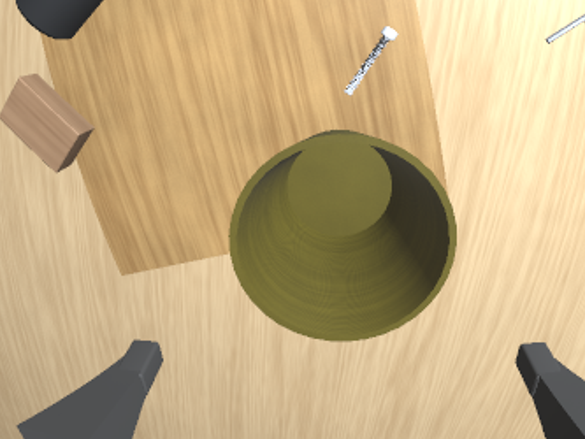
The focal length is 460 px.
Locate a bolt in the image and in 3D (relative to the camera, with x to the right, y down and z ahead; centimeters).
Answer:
(371, 58), at (3.8, -7.9, 21.4)

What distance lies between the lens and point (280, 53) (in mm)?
222

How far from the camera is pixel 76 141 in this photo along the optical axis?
0.750 feet

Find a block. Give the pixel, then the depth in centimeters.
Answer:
(46,122), 22.4 centimeters

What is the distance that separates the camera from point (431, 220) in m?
0.186

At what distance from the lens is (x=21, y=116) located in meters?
0.223

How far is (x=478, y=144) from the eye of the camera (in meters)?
0.231

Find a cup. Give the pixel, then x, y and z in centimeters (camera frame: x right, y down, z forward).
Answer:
(343, 237), at (2.8, 1.0, 25.0)

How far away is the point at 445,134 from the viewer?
0.231 metres

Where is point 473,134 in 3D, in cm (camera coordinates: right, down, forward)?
(9.6, -4.6, 23.0)

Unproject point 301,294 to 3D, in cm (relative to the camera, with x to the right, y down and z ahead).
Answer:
(0.4, 3.4, 20.5)

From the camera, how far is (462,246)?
254 mm

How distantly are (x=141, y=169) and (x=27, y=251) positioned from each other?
112mm

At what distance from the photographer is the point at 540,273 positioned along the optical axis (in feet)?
0.844

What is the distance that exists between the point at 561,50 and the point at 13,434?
541mm

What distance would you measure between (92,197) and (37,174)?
42 mm
